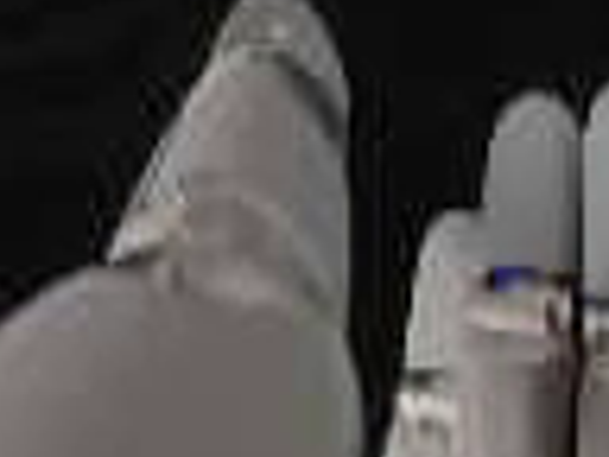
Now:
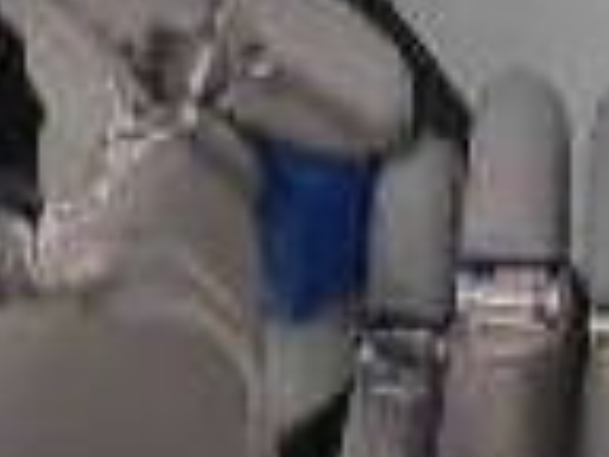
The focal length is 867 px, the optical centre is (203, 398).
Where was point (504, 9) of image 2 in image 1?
out of view
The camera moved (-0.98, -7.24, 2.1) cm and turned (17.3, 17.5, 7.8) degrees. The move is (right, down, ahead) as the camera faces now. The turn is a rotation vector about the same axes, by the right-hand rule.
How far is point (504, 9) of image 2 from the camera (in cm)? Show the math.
Match in image 1: out of view, so can't triangulate
Depth ≈ 28.9 cm
